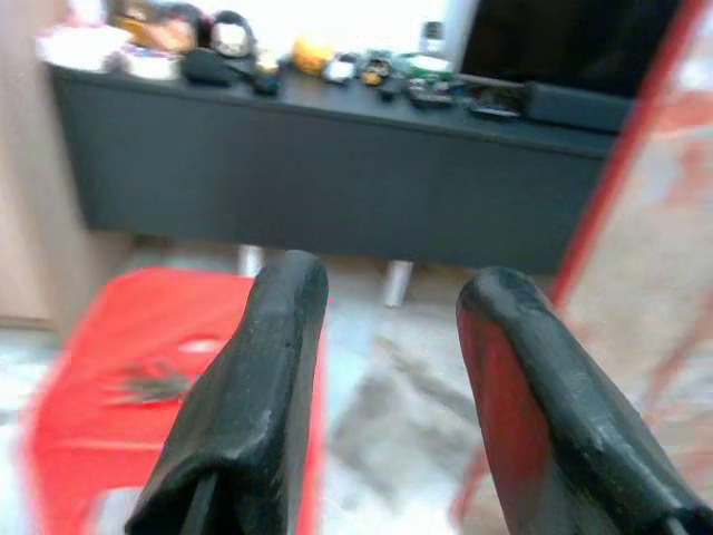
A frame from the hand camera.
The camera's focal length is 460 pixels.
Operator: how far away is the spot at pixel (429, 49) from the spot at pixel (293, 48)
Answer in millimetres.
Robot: 353mm
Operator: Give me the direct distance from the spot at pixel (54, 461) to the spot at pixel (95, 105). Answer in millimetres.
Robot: 706mm
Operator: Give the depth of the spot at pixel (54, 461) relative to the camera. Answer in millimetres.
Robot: 402mm
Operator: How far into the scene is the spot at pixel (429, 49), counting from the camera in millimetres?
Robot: 1194mm
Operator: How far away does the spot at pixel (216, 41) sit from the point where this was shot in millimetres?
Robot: 1083mm
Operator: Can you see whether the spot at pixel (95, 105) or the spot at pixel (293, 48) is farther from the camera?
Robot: the spot at pixel (293, 48)
